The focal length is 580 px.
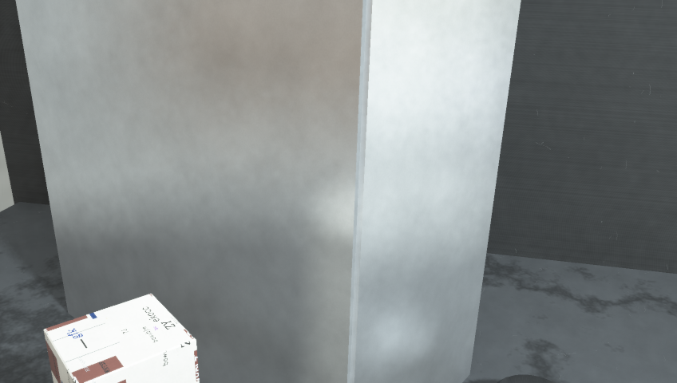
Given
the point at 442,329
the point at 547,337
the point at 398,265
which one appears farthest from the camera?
the point at 547,337

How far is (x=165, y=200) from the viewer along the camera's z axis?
0.527 m

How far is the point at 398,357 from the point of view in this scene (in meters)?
0.490

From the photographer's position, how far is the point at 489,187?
0.558 m

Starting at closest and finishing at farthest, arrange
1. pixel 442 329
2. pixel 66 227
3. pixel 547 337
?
pixel 442 329 → pixel 66 227 → pixel 547 337

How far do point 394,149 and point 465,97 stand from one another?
10.3cm

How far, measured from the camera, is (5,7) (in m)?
0.941

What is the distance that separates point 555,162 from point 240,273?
0.565 m

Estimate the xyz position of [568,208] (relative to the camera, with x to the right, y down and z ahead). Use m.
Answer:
(0.352, 0.026, 0.882)

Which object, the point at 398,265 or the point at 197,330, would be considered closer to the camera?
the point at 398,265

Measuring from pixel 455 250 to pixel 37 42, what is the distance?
47.5 centimetres

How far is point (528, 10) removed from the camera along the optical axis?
2.605ft

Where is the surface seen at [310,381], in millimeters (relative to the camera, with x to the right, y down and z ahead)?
(-23, 153, 466)

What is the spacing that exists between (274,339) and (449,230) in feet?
0.582

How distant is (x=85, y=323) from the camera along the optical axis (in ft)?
1.218

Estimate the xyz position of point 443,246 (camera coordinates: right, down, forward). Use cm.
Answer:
(9.2, 4.9, 50.6)

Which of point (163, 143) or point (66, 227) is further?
point (66, 227)

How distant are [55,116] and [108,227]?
5.19 inches

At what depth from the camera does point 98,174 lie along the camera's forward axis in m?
0.592

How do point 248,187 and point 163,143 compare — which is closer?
point 248,187

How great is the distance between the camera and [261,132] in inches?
16.62

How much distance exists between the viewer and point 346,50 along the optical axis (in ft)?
1.162

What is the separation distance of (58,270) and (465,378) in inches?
23.32
